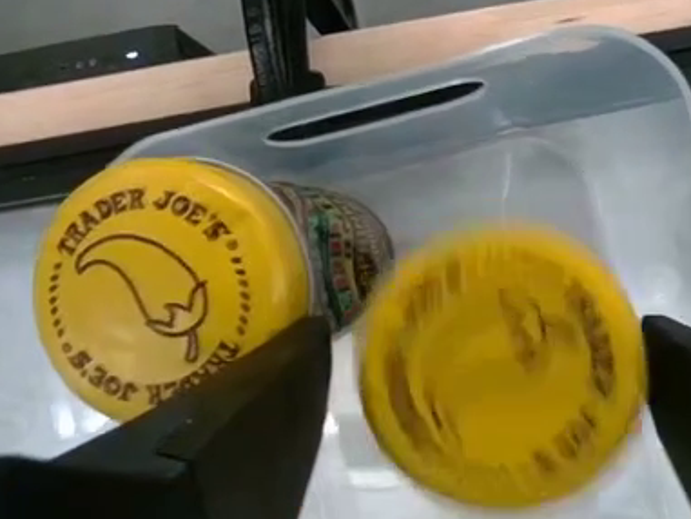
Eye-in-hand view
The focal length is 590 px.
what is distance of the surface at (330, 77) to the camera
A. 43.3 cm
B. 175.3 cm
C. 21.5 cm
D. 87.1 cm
C
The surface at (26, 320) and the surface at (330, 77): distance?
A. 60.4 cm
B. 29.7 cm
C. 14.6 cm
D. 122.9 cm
C
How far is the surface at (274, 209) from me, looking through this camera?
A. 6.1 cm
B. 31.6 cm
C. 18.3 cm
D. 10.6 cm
D
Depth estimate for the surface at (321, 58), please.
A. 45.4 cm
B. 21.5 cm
B
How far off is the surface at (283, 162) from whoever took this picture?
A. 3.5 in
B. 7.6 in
B
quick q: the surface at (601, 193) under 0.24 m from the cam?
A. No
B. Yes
B
